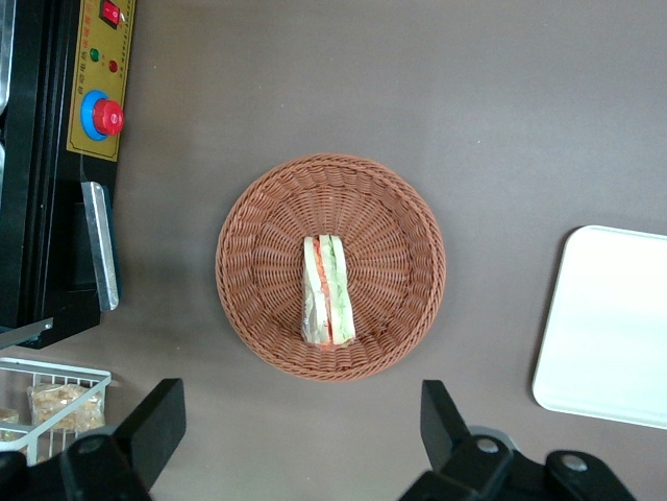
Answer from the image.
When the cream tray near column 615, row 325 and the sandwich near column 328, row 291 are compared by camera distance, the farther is the cream tray.
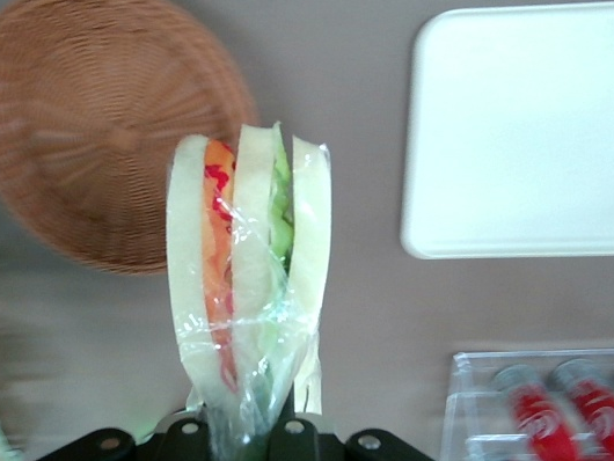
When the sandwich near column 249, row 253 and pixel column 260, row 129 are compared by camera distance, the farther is pixel column 260, row 129.
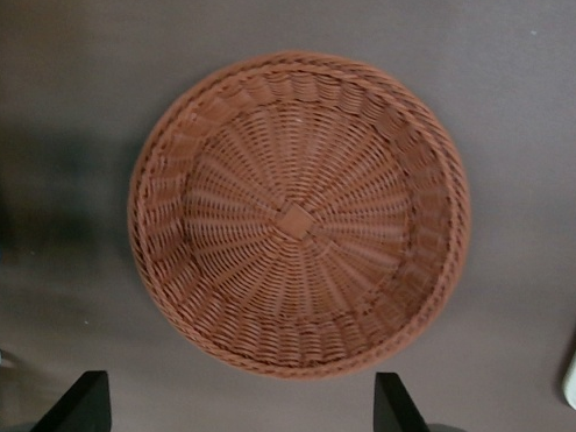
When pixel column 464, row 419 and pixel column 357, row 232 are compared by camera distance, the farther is pixel column 464, row 419.
